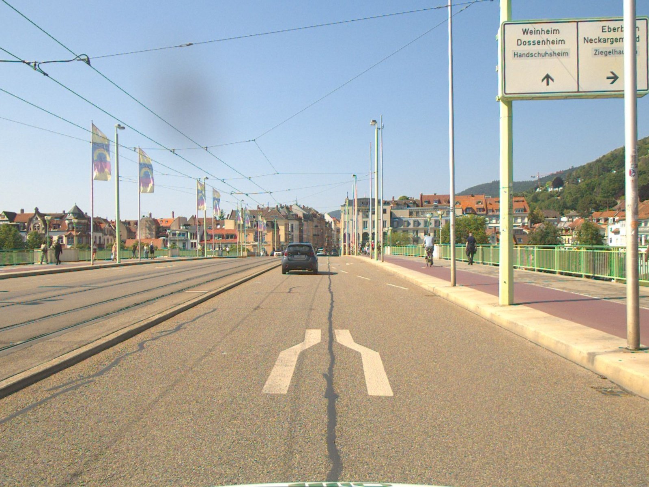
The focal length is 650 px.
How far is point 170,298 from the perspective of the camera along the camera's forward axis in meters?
16.7

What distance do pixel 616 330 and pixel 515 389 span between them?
3.68 m

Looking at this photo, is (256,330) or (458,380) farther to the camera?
(256,330)

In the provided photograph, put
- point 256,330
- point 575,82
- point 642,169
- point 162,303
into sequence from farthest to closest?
1. point 162,303
2. point 575,82
3. point 256,330
4. point 642,169

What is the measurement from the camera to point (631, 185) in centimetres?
841

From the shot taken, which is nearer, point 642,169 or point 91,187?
point 642,169

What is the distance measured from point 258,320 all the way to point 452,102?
11.0 m

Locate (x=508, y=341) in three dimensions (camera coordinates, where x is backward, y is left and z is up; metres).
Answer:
(-10.41, -2.89, -1.48)

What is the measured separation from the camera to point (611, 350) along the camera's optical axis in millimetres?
8291

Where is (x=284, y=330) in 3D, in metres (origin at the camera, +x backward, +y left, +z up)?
(-11.45, 0.70, -1.45)

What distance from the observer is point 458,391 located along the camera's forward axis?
6991mm

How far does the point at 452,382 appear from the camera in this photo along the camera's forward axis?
7.33 m

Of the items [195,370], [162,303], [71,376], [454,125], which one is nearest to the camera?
[71,376]

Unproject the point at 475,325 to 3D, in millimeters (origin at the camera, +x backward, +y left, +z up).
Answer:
(-12454, -2837, -1474)

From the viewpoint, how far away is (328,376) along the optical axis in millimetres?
7614

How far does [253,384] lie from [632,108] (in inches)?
225

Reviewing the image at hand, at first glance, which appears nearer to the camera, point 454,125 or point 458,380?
point 458,380

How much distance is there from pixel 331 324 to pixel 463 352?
11.9ft

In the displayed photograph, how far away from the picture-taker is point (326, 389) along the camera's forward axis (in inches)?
273

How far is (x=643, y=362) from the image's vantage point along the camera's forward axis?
294 inches

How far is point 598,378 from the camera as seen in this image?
25.2ft

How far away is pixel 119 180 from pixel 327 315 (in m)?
42.8

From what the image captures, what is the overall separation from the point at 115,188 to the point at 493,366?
48375 mm
